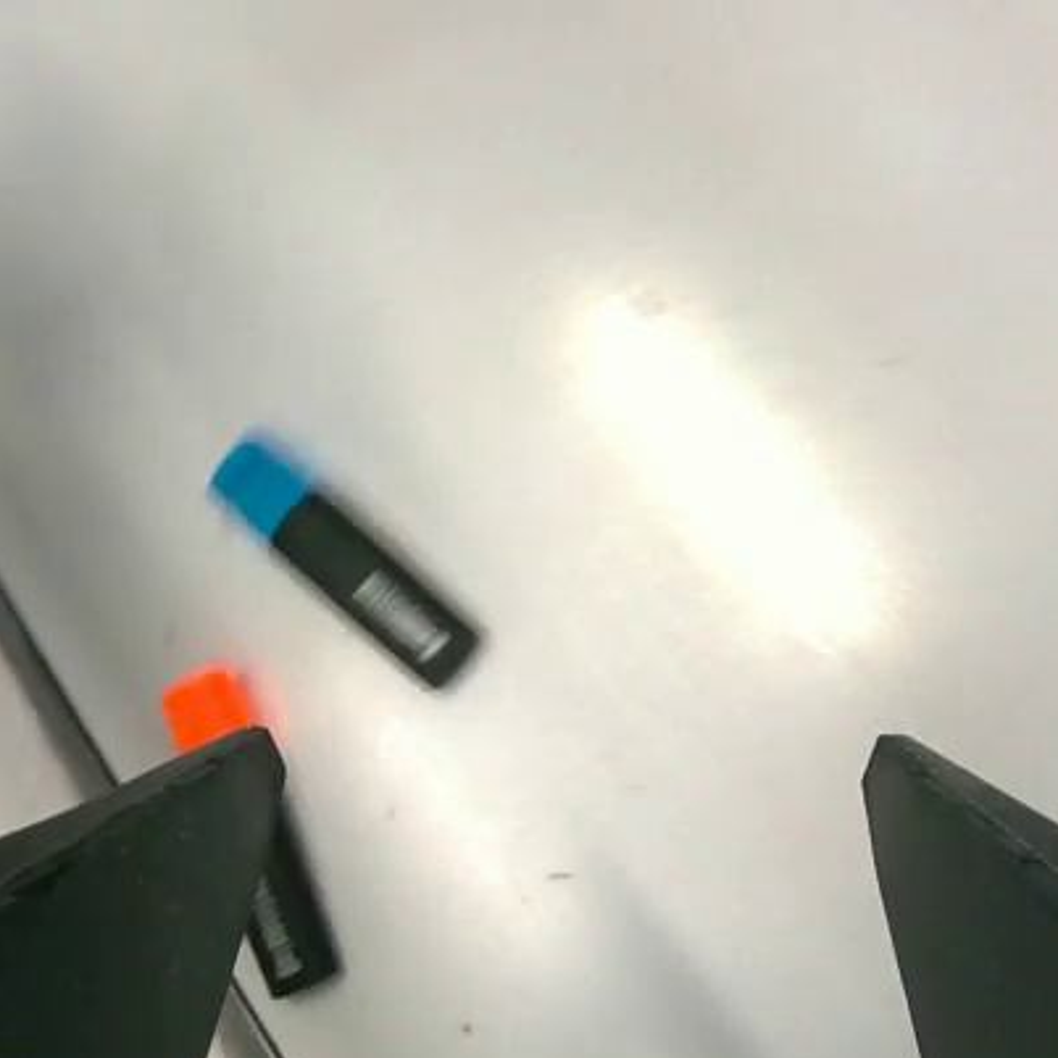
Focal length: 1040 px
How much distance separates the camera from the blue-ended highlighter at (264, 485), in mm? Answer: About 339 mm.
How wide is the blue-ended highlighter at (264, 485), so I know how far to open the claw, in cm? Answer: About 2.5 cm.
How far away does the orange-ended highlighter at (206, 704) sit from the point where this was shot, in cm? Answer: About 33.7 cm.
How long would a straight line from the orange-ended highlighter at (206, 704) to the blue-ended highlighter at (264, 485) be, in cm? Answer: About 7.4 cm.
